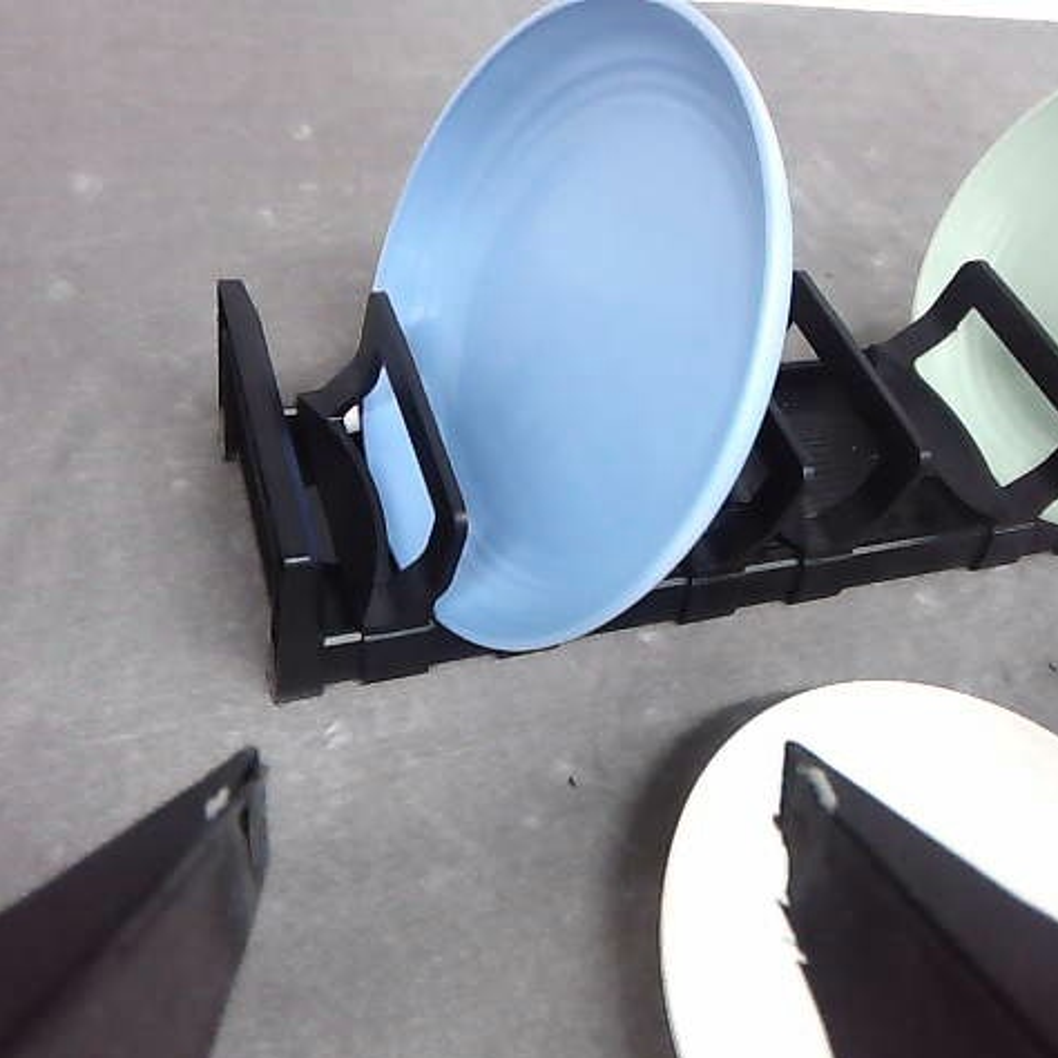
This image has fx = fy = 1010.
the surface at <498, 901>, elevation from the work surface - 0.00 meters.
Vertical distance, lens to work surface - 0.32 meters.
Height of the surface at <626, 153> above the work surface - 0.14 meters.
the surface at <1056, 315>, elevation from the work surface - 0.07 meters.
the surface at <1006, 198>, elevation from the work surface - 0.09 meters.
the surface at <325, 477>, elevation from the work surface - 0.02 meters.
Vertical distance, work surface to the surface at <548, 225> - 0.11 meters.
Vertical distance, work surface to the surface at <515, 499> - 0.05 meters.
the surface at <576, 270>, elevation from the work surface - 0.11 meters.
